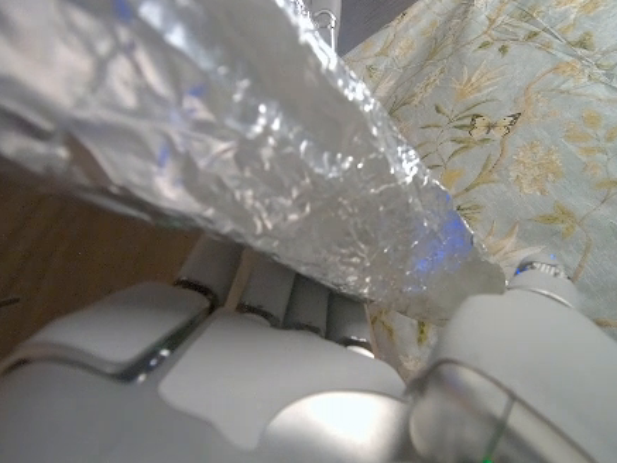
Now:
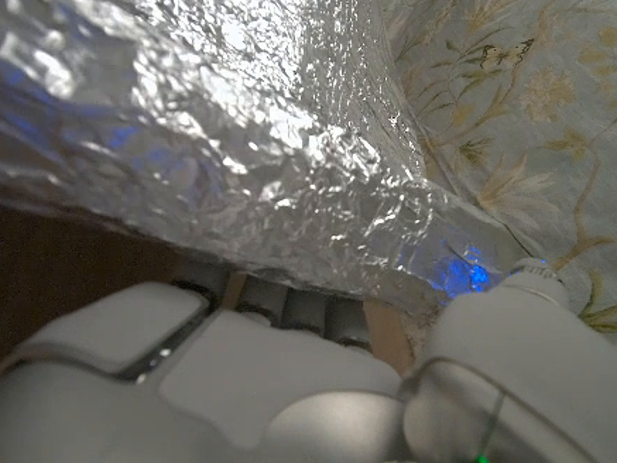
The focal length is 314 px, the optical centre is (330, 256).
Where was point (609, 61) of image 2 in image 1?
[593, 142]
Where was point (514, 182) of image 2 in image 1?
[506, 253]
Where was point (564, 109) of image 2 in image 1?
[552, 184]
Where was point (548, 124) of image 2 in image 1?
[538, 197]
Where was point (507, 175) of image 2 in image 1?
[499, 245]
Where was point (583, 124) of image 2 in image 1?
[572, 201]
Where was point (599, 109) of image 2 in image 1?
[587, 187]
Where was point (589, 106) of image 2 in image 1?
[577, 184]
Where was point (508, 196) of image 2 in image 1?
[500, 267]
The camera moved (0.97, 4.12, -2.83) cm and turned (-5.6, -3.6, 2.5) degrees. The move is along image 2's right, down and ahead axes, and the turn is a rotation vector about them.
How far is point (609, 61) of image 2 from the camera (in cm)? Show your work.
Same point in image 1: (593, 142)
Lens distortion: small, but non-square pixels can throw off triangulation
Depth by eye: about 44.2 cm
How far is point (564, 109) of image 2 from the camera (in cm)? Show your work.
Same point in image 1: (552, 184)
Lens distortion: small, but non-square pixels can throw off triangulation
Depth by eye: about 45.7 cm
